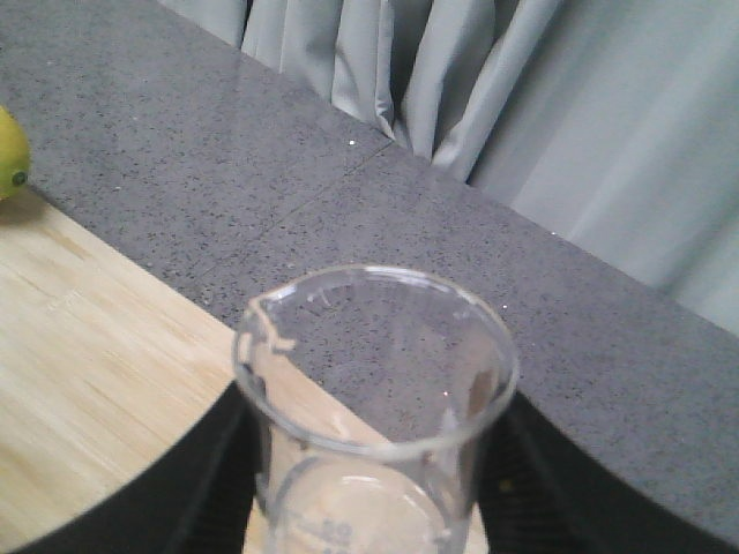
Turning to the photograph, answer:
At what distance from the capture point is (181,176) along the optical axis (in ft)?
1.40

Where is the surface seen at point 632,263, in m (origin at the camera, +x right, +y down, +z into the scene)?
(0.243, -0.001, 0.535)

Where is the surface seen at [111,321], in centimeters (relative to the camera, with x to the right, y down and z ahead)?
(-13.5, 2.9, 29.2)

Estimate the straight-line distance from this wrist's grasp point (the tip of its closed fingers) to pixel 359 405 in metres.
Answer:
0.01

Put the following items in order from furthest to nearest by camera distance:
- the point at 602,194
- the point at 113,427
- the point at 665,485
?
the point at 602,194, the point at 665,485, the point at 113,427

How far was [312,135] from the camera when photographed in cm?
53.7

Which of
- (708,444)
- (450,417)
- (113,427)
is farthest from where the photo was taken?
(708,444)

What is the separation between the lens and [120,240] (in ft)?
1.18

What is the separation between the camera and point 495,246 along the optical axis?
0.50 meters

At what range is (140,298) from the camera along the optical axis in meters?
0.31

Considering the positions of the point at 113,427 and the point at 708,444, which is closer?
the point at 113,427

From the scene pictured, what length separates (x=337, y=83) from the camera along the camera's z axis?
1.960ft

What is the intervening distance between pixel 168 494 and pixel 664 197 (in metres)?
0.51

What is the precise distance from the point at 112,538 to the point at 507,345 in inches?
2.65

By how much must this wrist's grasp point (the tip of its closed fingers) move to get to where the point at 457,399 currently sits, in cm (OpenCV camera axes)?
(1.7, -0.4, 0.2)

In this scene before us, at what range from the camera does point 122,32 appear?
56.0cm

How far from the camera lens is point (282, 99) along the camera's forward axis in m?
0.57

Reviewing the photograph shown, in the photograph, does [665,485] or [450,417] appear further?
[665,485]

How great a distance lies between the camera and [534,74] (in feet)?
1.71

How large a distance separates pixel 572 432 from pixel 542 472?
1.032 ft

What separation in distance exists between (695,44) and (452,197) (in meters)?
0.23

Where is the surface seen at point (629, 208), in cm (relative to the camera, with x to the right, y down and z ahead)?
(22.9, -5.1, 50.9)

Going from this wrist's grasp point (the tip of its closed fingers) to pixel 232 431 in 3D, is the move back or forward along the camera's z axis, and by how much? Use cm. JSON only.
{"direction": "back", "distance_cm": 2.6}

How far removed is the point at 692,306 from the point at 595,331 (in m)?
0.15

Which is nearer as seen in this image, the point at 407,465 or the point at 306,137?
the point at 407,465

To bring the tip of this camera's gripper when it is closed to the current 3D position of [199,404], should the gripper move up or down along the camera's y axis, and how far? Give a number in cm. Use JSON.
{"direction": "down", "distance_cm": 3.5}

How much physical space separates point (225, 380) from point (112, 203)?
6.69 inches
